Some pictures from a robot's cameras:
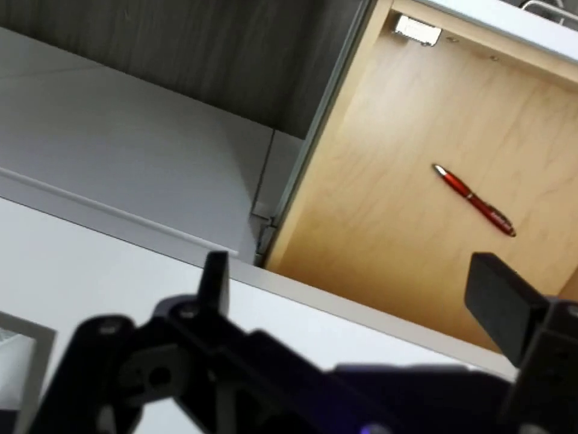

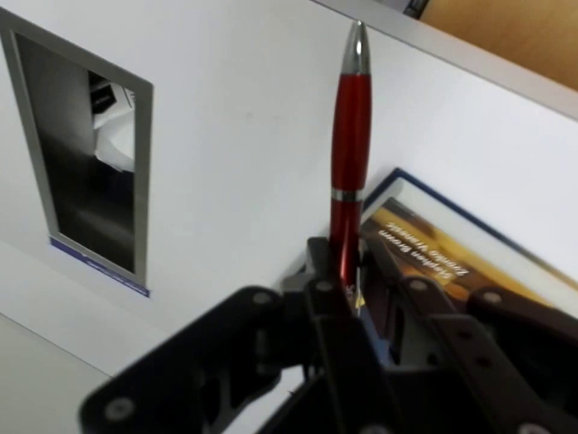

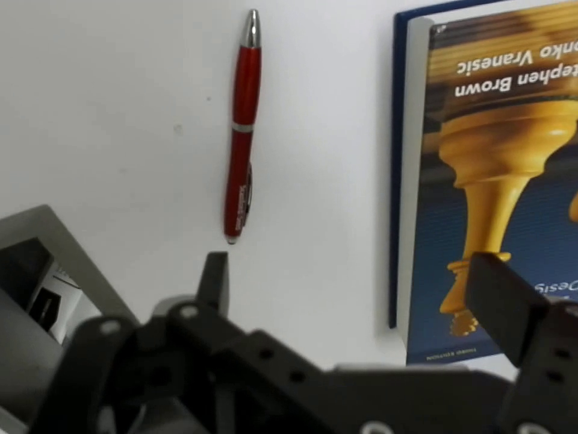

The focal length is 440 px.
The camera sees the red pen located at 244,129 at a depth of 24.1cm.
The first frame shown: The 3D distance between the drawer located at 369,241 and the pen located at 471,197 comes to 12.7cm.
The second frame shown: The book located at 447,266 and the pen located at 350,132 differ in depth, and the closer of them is the pen.
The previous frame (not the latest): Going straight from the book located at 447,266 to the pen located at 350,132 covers 21.8cm.
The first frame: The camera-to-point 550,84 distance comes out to 48.8cm.
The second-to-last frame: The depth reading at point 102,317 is 76.9cm.
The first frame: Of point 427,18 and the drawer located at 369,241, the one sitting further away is the drawer located at 369,241.
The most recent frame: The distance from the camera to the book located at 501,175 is 24.1cm.
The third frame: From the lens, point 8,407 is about 36.5cm away.
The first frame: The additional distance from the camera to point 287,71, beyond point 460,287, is 50.8cm.
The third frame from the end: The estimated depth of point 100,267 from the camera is 40.2cm.
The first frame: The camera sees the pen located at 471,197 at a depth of 52.9cm.
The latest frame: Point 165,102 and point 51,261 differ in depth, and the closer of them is point 165,102.
